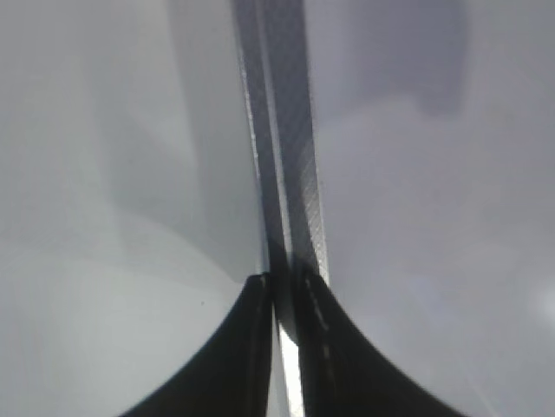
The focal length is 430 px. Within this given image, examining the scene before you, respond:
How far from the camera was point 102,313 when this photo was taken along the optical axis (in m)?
0.144

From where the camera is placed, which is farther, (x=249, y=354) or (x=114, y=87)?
(x=114, y=87)

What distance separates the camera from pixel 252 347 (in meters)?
0.082

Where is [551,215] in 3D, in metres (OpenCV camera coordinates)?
(0.093, 0.007, 0.146)

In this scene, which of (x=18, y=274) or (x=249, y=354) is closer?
(x=249, y=354)

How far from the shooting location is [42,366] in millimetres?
149

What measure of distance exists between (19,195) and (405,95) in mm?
120

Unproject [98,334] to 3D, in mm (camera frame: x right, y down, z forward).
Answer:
(-61, 48, 147)

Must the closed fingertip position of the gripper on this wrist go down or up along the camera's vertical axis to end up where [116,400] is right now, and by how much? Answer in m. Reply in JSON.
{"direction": "down", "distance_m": 0.045}

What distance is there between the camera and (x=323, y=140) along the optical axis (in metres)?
0.131

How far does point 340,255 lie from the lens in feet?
0.469

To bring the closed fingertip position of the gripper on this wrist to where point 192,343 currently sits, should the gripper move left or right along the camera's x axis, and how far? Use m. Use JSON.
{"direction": "left", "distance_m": 0.032}

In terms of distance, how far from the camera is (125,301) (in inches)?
5.65

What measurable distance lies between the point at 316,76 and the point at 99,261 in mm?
90

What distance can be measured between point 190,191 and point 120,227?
0.98 inches

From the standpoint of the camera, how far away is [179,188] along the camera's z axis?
13.3 centimetres

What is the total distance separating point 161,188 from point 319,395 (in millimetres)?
81

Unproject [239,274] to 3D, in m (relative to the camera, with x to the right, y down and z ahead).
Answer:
(-0.013, 0.027, 0.143)

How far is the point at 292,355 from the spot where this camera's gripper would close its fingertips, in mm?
31

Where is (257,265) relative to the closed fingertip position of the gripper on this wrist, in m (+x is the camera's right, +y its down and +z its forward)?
(-0.009, -0.008, 0.022)

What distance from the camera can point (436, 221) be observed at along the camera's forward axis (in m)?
0.143

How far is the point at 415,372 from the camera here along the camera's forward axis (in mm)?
163

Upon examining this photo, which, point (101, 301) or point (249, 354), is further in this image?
point (101, 301)
